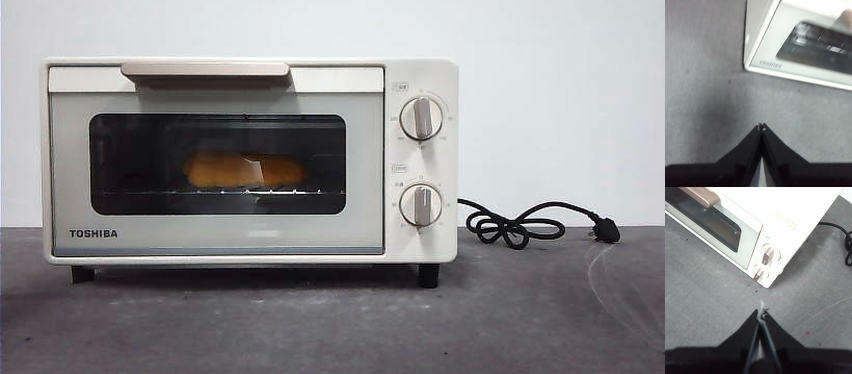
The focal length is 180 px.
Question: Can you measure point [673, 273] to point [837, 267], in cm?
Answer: 44.5 centimeters

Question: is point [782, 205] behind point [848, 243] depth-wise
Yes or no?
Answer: No

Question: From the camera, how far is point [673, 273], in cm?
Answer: 40.1 centimeters

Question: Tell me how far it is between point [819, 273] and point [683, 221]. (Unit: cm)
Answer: 38.1 centimeters

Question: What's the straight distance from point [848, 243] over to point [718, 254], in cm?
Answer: 39.8 centimeters

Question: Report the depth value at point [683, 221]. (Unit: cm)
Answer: 42.4 centimeters

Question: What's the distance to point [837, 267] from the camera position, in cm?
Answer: 52.2 centimeters

